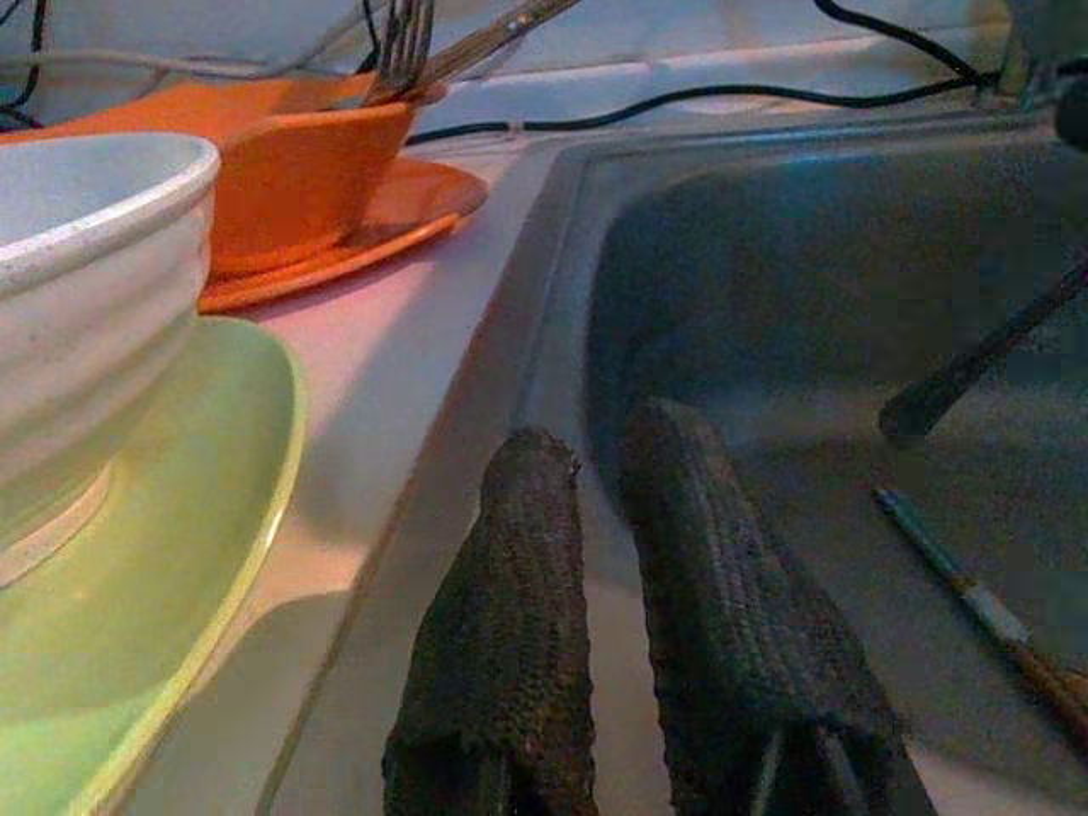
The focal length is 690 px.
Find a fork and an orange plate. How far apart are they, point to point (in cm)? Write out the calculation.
Fork: pixel (413, 26), depth ≈ 22.5 cm
Orange plate: pixel (420, 199), depth ≈ 31.2 cm
Gap across the image ≈ 3.4 cm
Depth gap = 31.2 − 22.5 = 8.7 cm
Straight-line distance = √(gap across the image² + depth gap²) = √(3.4² + 8.7²) = 9.3 cm
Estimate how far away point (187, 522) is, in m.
0.145
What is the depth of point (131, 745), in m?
0.093
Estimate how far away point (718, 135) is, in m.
0.379
